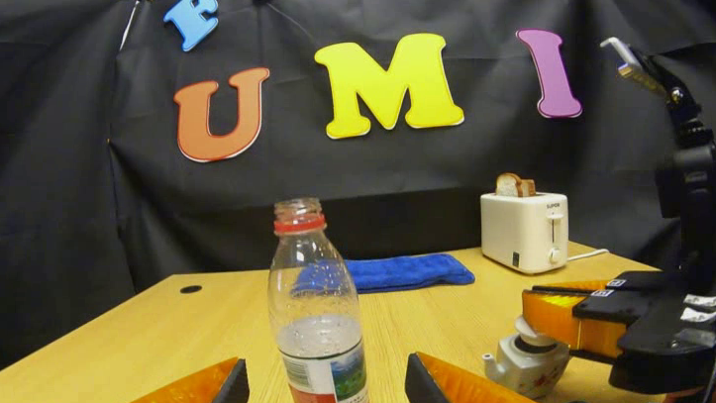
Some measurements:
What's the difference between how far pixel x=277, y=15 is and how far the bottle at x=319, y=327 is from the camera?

0.602m

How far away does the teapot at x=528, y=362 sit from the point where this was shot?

0.175m

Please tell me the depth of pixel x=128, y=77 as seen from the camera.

0.745m

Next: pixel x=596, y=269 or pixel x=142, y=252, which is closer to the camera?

Pixel x=596, y=269

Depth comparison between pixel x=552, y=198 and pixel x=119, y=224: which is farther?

Pixel x=119, y=224

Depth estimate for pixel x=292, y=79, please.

0.745m

